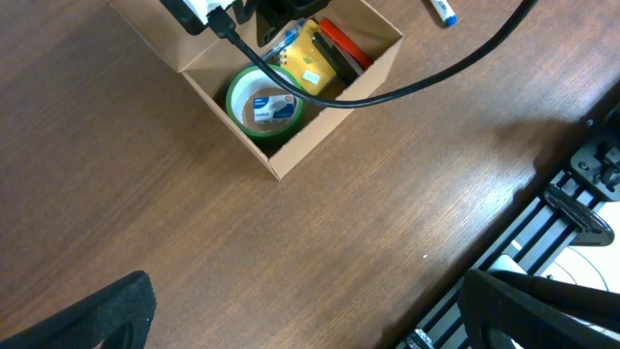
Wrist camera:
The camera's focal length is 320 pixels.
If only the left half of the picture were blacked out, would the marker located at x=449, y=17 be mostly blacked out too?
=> no
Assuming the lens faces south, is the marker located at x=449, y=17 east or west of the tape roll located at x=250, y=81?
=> west
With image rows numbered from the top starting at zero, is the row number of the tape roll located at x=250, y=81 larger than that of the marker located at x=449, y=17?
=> yes
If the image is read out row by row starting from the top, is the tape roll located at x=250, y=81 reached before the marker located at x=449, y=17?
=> no
